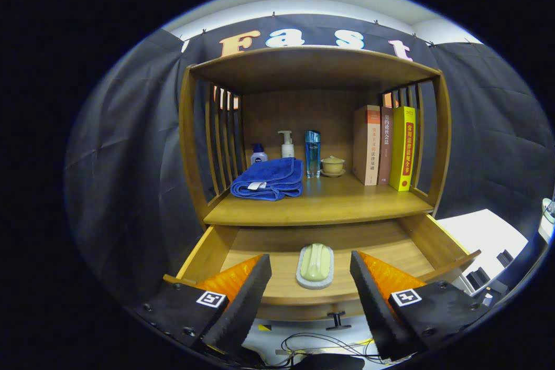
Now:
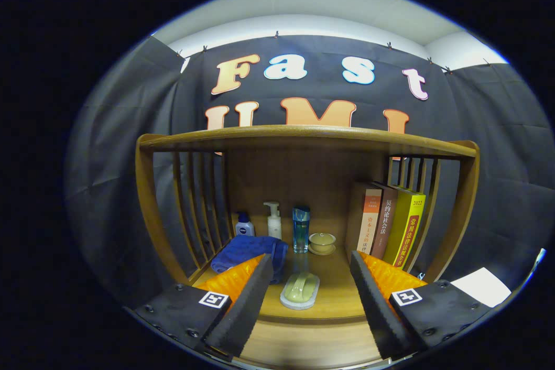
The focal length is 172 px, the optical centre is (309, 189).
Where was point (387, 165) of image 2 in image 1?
[381, 99]
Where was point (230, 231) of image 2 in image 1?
[244, 164]
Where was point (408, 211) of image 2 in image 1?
[404, 119]
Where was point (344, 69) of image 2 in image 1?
[337, 38]
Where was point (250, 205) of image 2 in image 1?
[264, 138]
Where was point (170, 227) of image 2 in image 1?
[178, 186]
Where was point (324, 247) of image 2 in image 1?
[335, 166]
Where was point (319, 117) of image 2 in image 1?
hidden
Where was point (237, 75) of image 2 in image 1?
[241, 46]
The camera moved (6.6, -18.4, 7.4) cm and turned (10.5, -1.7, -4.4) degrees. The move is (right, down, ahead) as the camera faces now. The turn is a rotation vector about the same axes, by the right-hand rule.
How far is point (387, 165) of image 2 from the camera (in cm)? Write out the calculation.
Match in image 1: (381, 99)
Lens distortion: too large to triangulate
Estimated depth: about 53.5 cm
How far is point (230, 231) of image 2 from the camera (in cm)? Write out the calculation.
Match in image 1: (244, 164)
Lens distortion: too large to triangulate
Estimated depth: about 56.6 cm
